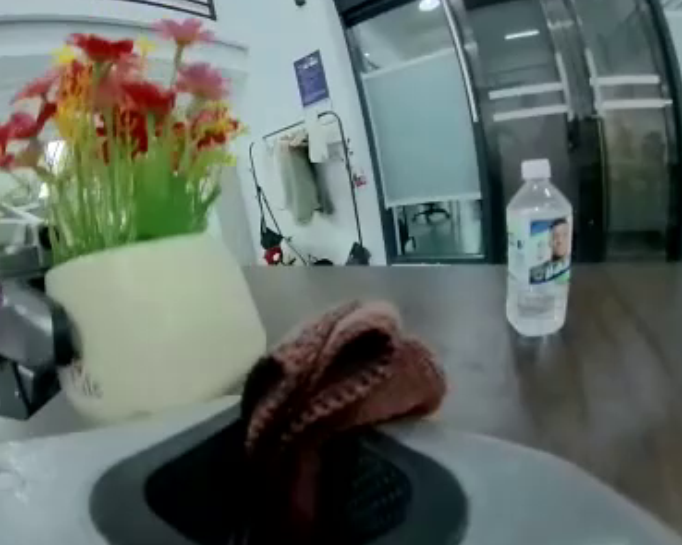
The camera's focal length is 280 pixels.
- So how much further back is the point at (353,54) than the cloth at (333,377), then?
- roughly 85.3 inches
